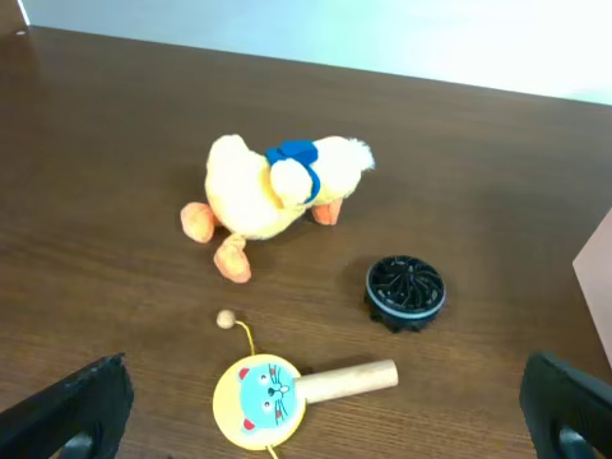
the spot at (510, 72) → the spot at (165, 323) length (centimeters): 53
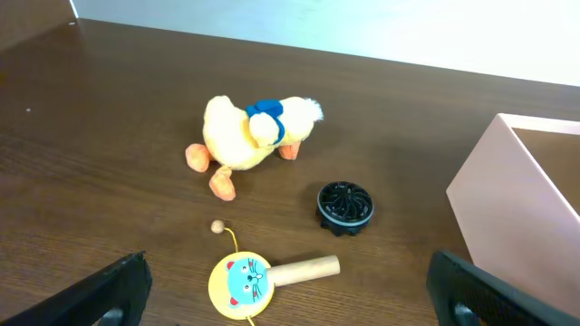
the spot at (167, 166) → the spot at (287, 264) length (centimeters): 18
